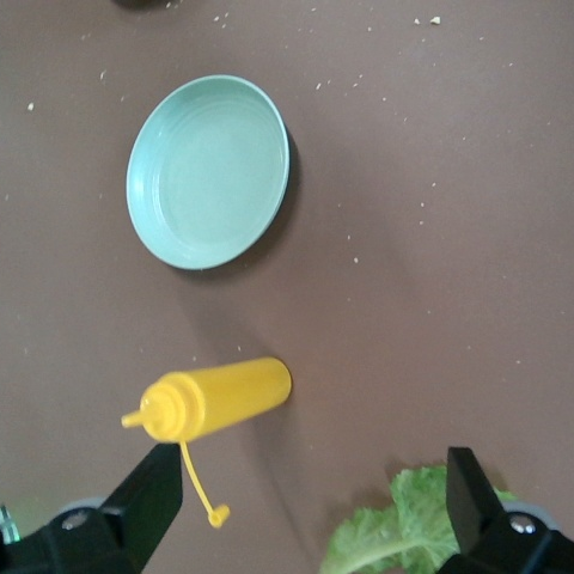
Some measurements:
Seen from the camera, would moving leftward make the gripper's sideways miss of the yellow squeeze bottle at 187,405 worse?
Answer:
No.
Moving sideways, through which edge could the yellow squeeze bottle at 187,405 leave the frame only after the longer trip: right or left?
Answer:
Right.
